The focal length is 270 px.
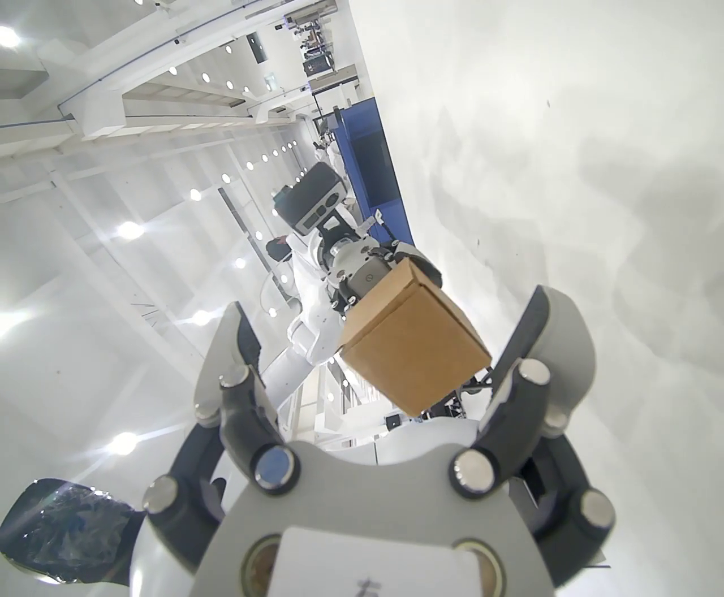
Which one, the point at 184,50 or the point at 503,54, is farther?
the point at 184,50

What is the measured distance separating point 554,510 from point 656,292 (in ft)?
0.327

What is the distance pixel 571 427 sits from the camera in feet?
0.693

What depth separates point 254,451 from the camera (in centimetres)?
6.6

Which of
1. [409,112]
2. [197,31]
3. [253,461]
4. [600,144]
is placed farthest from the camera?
[197,31]

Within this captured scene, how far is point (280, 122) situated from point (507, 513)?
8079mm

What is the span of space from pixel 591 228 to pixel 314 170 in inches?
8.47

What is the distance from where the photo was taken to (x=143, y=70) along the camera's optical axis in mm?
3718

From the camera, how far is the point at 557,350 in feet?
0.250

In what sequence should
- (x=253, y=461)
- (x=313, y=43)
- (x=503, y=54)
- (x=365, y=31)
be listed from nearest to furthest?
(x=253, y=461) → (x=503, y=54) → (x=365, y=31) → (x=313, y=43)

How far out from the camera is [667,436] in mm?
119

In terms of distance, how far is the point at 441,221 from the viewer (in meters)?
0.400

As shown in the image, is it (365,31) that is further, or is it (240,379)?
(365,31)

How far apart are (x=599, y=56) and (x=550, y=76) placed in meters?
0.031

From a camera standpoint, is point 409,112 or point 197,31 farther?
point 197,31

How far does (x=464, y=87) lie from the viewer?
20.8 centimetres

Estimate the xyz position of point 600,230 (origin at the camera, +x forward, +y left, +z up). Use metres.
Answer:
(0.127, -0.109, 0.027)

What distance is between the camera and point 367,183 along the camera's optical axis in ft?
3.701

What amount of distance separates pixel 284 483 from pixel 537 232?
0.194 meters

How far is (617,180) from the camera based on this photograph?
10.9cm

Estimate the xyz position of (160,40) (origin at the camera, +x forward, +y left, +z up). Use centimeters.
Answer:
(358.5, 312.7, 363.1)

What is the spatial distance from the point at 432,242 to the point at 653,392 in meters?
0.413

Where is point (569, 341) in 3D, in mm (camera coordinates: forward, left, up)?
(77, -57, -16)
